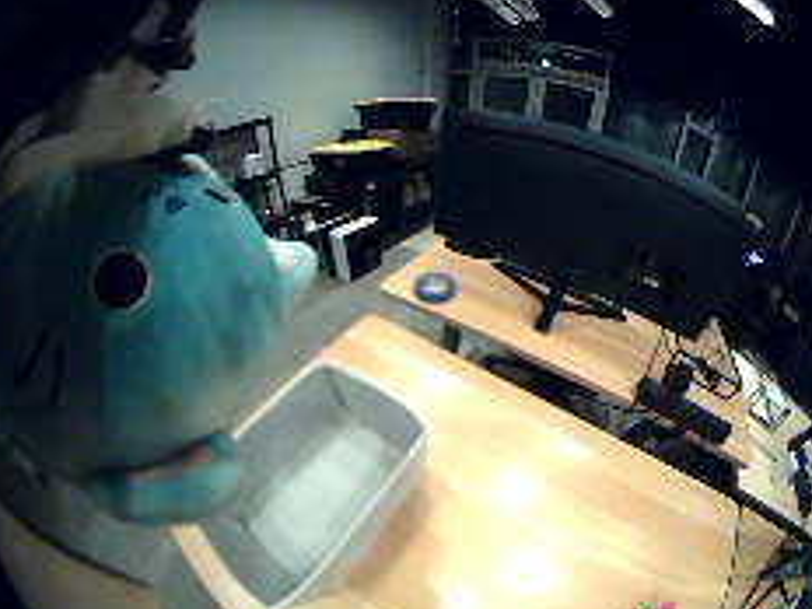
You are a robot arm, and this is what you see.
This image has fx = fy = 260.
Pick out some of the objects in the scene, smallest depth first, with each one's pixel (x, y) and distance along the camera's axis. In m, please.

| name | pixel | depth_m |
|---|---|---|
| gray plastic bin | [334, 456] | 0.472 |
| black computer monitor | [603, 225] | 0.482 |
| blue tape roll | [435, 288] | 0.736 |
| black metal shelf | [267, 197] | 2.044 |
| black storage bin | [362, 159] | 2.135 |
| black storage bin | [404, 113] | 2.158 |

